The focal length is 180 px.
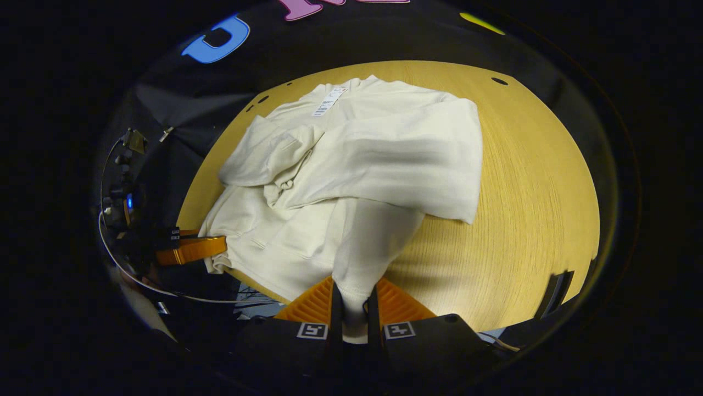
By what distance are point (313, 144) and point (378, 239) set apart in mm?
212

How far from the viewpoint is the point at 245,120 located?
1.669ft

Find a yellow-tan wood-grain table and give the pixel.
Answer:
(527, 182)

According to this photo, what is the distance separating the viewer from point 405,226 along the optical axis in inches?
6.98

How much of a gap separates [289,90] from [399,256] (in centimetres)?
69.3

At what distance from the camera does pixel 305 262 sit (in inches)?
7.59

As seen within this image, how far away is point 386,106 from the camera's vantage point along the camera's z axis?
0.284 m

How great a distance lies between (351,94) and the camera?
34.2cm

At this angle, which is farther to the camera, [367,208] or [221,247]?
[221,247]

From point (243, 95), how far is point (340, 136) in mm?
737

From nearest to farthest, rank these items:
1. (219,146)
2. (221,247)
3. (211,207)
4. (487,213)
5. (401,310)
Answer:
(401,310) → (487,213) → (221,247) → (211,207) → (219,146)

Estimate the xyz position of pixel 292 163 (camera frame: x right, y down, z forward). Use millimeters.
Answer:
(-92, -69, 254)

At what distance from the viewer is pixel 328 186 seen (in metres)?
0.230

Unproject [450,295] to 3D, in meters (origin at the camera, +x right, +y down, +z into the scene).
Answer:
(0.106, 0.113, 0.143)

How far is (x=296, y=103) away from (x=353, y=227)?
0.414 meters

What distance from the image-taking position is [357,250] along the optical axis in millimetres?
147

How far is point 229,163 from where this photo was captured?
33.4 centimetres
